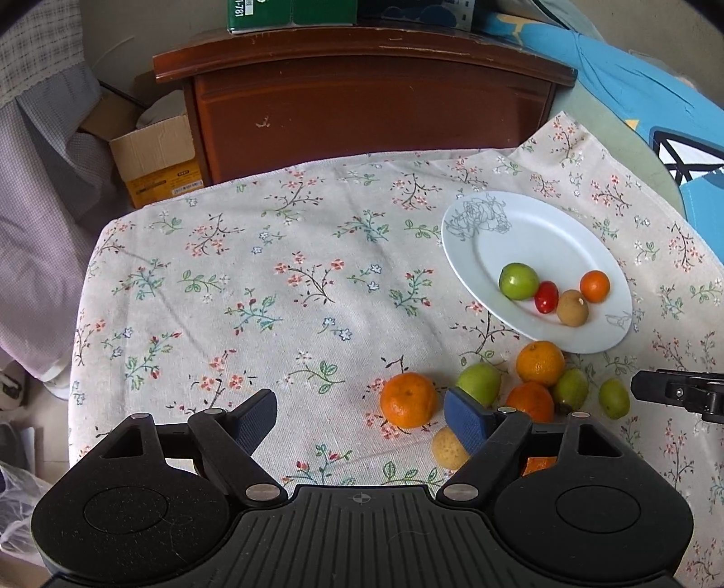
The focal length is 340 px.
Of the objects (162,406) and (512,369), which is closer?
(162,406)

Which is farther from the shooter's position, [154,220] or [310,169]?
[310,169]

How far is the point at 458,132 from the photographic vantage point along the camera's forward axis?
14.31 inches

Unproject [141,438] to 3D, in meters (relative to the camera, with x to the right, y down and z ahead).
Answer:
(-0.060, 0.034, 0.073)

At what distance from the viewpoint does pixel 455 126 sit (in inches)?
13.96

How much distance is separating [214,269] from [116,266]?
105 millimetres

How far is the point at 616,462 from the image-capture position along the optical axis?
0.193ft

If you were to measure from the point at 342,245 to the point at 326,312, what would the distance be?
0.069 metres

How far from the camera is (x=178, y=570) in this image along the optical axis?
36 millimetres

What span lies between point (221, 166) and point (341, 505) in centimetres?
34.4

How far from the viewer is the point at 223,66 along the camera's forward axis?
21.7cm

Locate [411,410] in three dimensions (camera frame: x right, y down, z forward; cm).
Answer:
(2.6, 5.3, 17.8)

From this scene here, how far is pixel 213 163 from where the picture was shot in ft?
0.993

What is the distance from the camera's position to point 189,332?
21.9cm

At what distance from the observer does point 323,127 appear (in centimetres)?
31.3

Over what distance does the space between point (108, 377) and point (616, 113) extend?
572mm

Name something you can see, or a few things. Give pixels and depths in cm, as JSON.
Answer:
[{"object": "pale yellow fruit", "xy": [446, 448], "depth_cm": 16.3}, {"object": "mandarin", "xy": [408, 399], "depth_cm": 17.9}, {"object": "flowered tabletop", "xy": [272, 290], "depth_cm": 24.7}, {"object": "wooden cabinet", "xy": [371, 104], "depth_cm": 30.5}]

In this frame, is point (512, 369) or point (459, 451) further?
point (512, 369)
